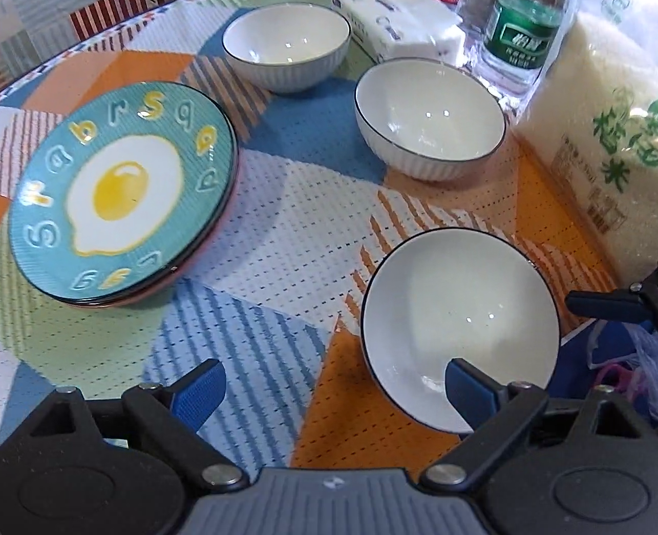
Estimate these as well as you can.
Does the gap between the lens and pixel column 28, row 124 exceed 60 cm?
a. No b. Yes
a

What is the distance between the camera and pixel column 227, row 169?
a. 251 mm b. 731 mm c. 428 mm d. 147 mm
a

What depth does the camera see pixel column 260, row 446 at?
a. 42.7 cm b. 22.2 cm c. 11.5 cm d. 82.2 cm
b

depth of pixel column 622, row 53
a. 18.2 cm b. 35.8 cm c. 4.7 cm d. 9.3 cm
a

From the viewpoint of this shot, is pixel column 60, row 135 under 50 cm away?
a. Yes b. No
a

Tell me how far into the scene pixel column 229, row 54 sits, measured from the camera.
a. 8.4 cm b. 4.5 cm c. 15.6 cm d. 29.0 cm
d

